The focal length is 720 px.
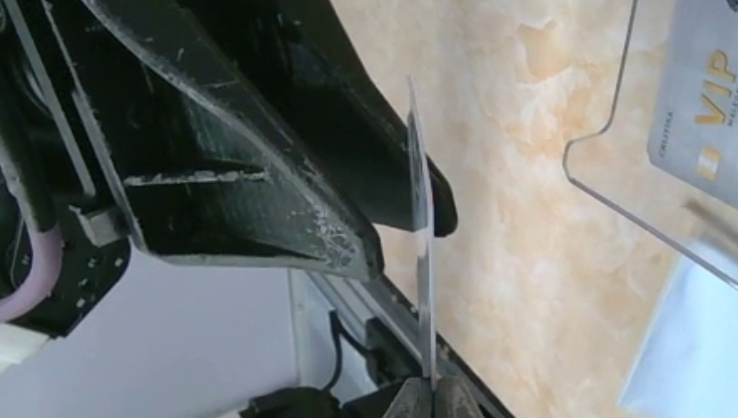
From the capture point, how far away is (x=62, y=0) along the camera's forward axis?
0.183 meters

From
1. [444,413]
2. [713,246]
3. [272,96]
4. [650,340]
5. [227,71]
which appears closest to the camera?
[444,413]

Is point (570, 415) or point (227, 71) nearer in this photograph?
point (227, 71)

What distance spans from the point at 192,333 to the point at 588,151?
0.600 m

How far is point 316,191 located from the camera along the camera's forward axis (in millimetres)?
158

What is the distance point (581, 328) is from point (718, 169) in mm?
158

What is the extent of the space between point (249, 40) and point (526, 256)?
0.258m

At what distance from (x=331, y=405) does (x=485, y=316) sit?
0.504ft

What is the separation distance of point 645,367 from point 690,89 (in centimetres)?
14.9

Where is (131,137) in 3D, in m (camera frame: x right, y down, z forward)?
(-0.060, -0.018, 0.197)

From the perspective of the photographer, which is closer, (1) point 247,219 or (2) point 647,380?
(1) point 247,219

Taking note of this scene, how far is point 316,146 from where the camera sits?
19.6 centimetres

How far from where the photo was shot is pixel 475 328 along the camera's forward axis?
493 millimetres

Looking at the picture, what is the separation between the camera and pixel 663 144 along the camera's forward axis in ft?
0.881

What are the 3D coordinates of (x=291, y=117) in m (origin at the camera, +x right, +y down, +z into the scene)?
(-0.020, -0.024, 0.200)

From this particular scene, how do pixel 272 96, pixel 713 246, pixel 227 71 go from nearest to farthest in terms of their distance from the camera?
pixel 227 71
pixel 272 96
pixel 713 246

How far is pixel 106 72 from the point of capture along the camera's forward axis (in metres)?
0.191

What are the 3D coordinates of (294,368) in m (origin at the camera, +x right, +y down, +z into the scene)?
(-0.093, 0.205, 0.925)

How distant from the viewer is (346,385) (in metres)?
0.756

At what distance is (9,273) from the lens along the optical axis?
0.295 meters

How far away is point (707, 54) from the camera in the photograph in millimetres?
243

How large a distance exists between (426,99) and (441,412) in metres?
0.380

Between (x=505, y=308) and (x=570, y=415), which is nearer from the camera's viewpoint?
(x=570, y=415)
